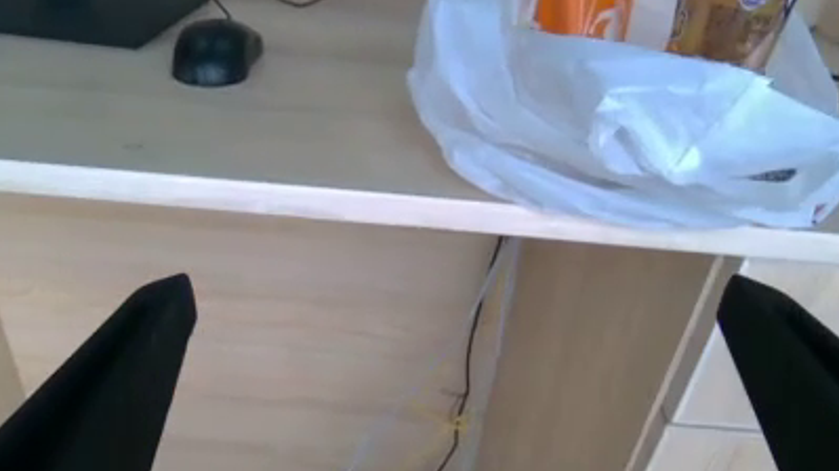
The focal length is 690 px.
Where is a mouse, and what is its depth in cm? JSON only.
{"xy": [217, 47], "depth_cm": 45.0}
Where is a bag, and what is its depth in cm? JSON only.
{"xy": [625, 133], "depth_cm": 26.0}
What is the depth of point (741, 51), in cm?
36.6
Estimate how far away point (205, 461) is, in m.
1.127
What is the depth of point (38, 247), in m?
0.887
